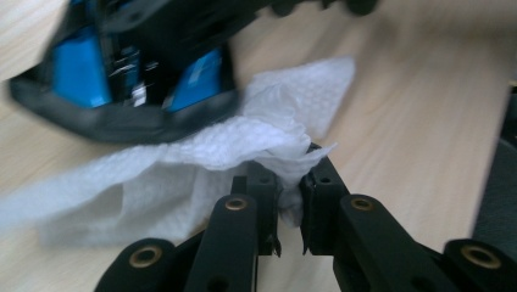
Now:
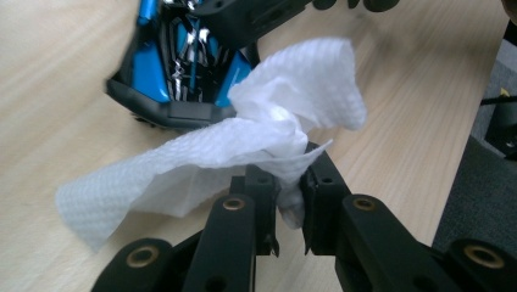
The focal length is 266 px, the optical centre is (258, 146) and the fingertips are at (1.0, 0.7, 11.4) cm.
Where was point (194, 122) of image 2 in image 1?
[138, 130]
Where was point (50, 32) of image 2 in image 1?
out of view
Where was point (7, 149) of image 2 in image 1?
out of view
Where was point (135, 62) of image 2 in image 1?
[60, 56]
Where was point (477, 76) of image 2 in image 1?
[501, 63]
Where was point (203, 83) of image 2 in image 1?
[154, 80]
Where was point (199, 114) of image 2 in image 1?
[144, 121]
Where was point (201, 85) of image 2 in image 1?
[151, 84]
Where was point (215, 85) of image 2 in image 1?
[170, 84]
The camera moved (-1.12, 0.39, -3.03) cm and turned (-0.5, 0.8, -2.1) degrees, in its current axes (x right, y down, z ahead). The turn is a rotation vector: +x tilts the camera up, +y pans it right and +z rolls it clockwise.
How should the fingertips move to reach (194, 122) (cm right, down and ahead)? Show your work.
In image 1: (138, 130)
Lens distortion: small
Corrected for the turn = (138, 130) rotated by (0.5, -0.8, 2.1) degrees = (134, 123)
Disparity in x = 134 - 194 = -60 px
Pixels from centre = 134 - 258 = -124 px
Depth = (focal length * move right - pixels from centre * move ahead) / disparity = (266 * (-1.12) - (-124) * (-3.03)) / (-60) = (-297.92 - 375.72) / (-60) = -673.64 / (-60) = 11.2 cm
Right of the camera = (x - centre x) * depth / focal length = (194 - 258) * 11.2 / 266 = -2.7 cm
Down from the camera = (y - centre y) * depth / focal length = (122 - 146) * 11.2 / 266 = -1.0 cm
Offset = (right, down, depth) - fingertips = (-2.7, -1.0, 11.2) - (1.0, 0.7, 11.4) = (-3.7, -1.7, -0.2) cm
Is that point where the fingertips would close? maybe
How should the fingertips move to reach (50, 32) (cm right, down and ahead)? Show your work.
In image 1: out of view, so can't triangulate
Estimated depth ~ 14.4 cm
Right of the camera ~ -11.4 cm
Down from the camera ~ -6.3 cm
Offset = (right, down, depth) - fingertips = (-11.4, -6.3, 14.4) - (1.0, 0.7, 11.4) = (-12.4, -7.0, 3.0) cm
Is that point where the fingertips would close? no
